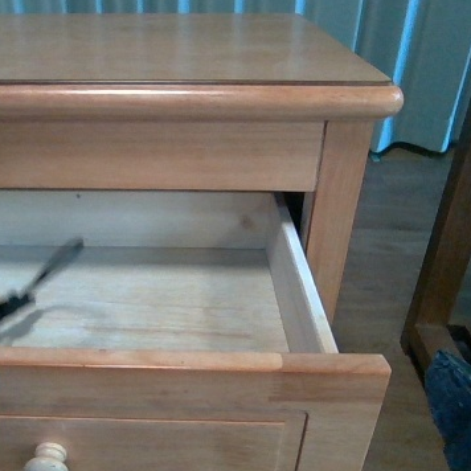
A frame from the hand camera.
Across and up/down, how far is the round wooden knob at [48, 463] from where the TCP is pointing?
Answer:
Left 7.0 centimeters, then down 18.2 centimeters
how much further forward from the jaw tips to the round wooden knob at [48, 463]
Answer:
11.6 centimeters
